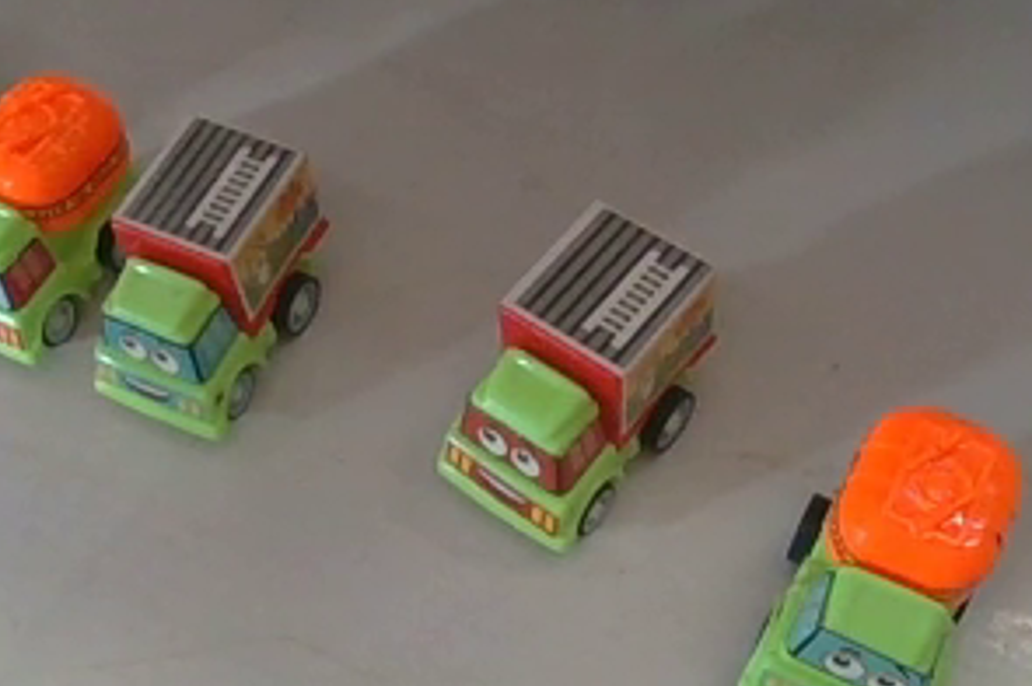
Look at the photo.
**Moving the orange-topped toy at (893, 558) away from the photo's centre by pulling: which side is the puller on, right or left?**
Right

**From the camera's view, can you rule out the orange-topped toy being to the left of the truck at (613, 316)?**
Yes

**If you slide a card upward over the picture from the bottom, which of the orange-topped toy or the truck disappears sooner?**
The orange-topped toy

